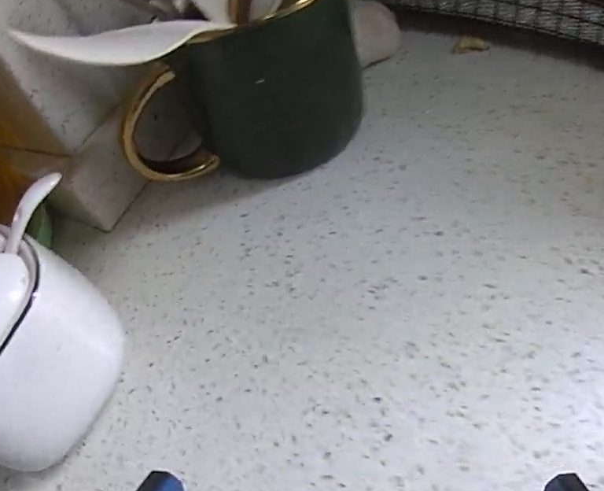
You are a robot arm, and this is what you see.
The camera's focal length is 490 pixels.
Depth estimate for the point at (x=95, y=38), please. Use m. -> It's roughly 0.17 meters from the lens.
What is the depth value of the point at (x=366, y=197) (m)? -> Roughly 0.21 meters.
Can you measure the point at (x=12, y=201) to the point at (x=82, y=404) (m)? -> My estimate is 0.13 meters.
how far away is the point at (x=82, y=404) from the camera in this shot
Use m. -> Maybe 0.18 meters.
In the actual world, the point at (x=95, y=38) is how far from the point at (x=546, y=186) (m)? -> It comes to 0.20 meters.
